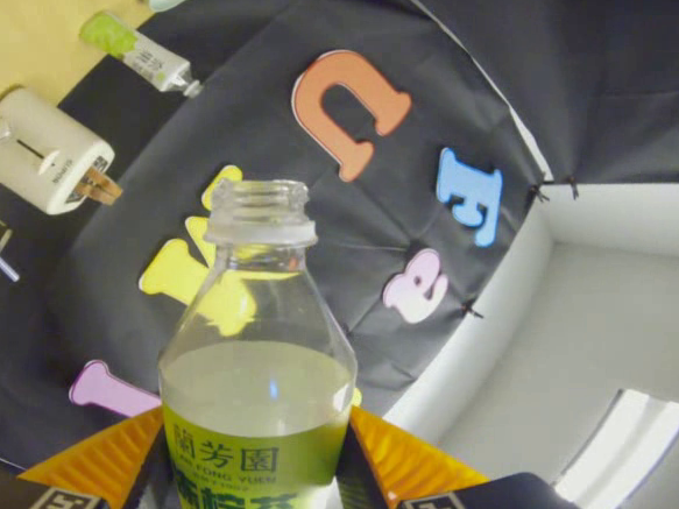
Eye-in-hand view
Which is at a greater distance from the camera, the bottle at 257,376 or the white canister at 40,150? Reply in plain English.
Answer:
My answer is the white canister.
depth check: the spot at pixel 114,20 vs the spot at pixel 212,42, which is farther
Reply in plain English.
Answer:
The spot at pixel 212,42 is the more distant one.
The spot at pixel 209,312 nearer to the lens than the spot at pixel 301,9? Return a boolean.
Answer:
true
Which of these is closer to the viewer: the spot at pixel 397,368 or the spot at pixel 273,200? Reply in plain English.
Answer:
It's the spot at pixel 273,200.
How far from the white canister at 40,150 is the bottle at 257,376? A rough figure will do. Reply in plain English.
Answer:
Roughly 45 cm in a straight line.
